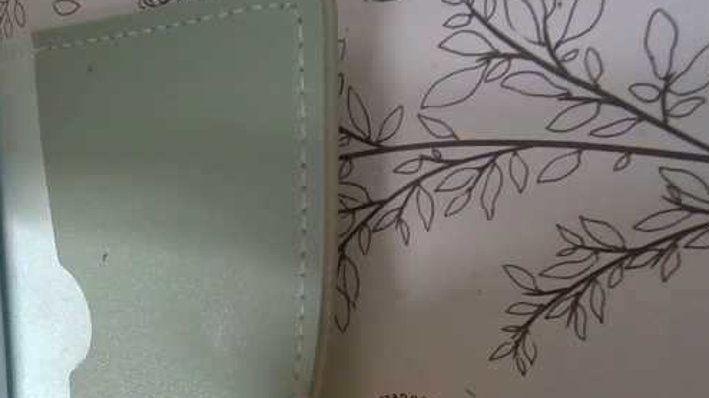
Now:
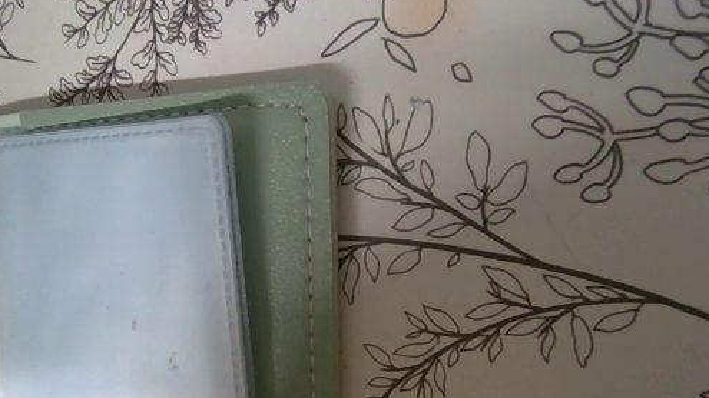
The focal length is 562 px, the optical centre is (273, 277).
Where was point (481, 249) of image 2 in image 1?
[658, 148]
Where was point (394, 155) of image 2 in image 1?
[553, 44]
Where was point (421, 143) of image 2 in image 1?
[589, 28]
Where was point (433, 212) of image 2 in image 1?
[599, 108]
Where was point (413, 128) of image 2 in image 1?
[579, 10]
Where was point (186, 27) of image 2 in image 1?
out of view
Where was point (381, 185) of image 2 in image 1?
[535, 80]
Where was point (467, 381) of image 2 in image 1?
[632, 304]
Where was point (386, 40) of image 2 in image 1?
out of view
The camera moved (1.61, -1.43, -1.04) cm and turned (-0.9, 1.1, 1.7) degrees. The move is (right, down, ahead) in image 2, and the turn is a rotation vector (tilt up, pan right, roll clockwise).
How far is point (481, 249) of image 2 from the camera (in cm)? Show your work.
Match in image 1: (658, 148)
Lens distortion: small
With the camera's turn undone = (658, 148) rotated by (0.9, -1.1, -1.7) degrees = (640, 129)
Shift in x = 640 - 481 = 159 px
Pixels from centre = 640 - 273 = 367 px
Depth = (focal length × move right - pixels from centre × move ahead) / shift = (562 × 1.61 - 367 × (-1.04)) / 159 = (904.82 - (-381.68)) / 159 = 1286.5 / 159 = 8.1 cm
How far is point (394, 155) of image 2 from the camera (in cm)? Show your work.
Match in image 1: (553, 44)
Lens distortion: small
With the camera's turn undone = (553, 44) rotated by (0.9, -1.1, -1.7) degrees = (534, 28)
Shift in x = 534 - 394 = 140 px
Pixels from centre = 534 - 273 = 261 px
Depth = (focal length × move right - pixels from centre × move ahead) / shift = (562 × 1.61 - 261 × (-1.04)) / 140 = (904.82 - (-271.44)) / 140 = 1176.26 / 140 = 8.4 cm
